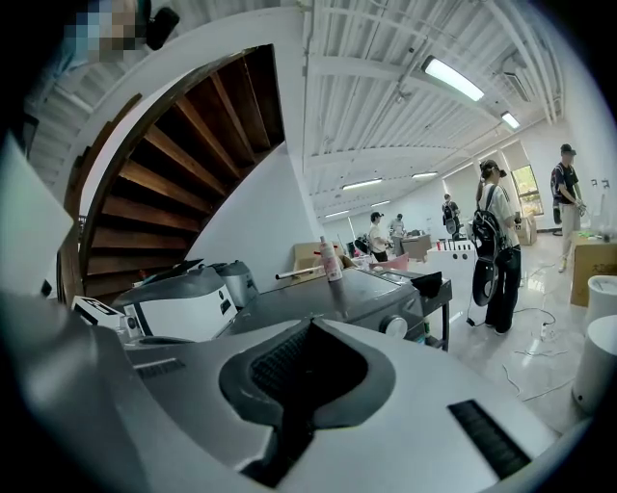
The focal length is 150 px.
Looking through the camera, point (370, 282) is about 50.6 cm away.
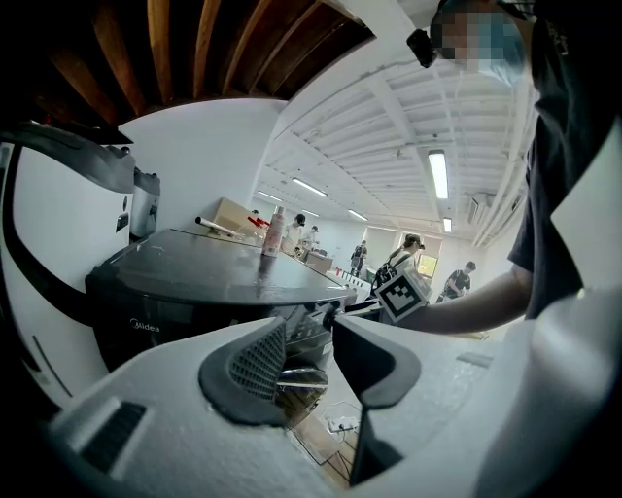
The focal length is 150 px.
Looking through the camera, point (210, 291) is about 20.1 cm away.
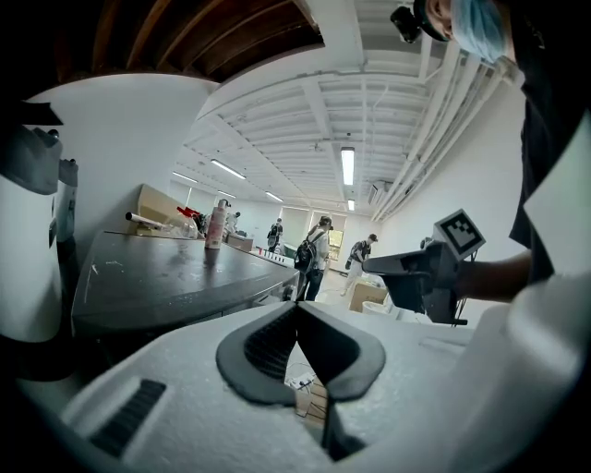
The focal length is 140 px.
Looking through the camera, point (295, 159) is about 292.3 cm away.
